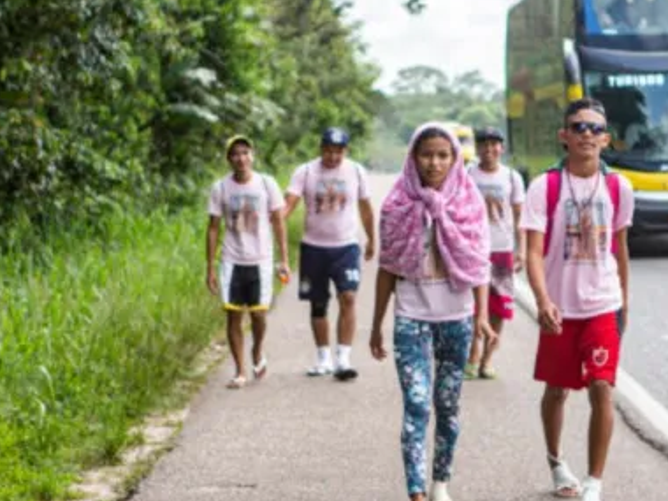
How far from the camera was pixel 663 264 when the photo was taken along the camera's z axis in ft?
58.7

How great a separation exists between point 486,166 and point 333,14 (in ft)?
93.6

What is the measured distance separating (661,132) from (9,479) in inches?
569

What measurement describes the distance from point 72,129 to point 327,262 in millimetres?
5553

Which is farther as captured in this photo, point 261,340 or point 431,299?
point 261,340

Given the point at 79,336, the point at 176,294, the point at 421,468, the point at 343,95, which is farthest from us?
the point at 343,95

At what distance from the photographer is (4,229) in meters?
13.0

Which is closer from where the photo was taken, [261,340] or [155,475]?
[155,475]

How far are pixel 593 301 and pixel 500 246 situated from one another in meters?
3.57

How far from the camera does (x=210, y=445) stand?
719cm

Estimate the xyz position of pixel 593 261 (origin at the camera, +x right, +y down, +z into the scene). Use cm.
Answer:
(106, 4, 578)

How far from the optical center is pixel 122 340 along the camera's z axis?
8.78 metres

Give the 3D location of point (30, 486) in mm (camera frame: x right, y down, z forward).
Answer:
(-1244, 969, 5967)

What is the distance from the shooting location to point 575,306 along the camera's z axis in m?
5.78

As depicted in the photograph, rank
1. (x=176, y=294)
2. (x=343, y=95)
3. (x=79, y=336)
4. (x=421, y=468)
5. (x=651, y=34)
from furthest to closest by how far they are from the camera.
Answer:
1. (x=343, y=95)
2. (x=651, y=34)
3. (x=176, y=294)
4. (x=79, y=336)
5. (x=421, y=468)

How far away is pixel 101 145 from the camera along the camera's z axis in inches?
628

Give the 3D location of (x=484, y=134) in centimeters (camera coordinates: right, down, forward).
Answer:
(100, -77, 943)

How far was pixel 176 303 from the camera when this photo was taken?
10.6m

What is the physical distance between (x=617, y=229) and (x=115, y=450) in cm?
263

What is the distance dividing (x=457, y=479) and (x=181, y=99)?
14055 mm

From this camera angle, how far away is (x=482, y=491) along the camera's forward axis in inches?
241

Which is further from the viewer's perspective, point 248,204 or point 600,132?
point 248,204

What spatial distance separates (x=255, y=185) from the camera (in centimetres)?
933
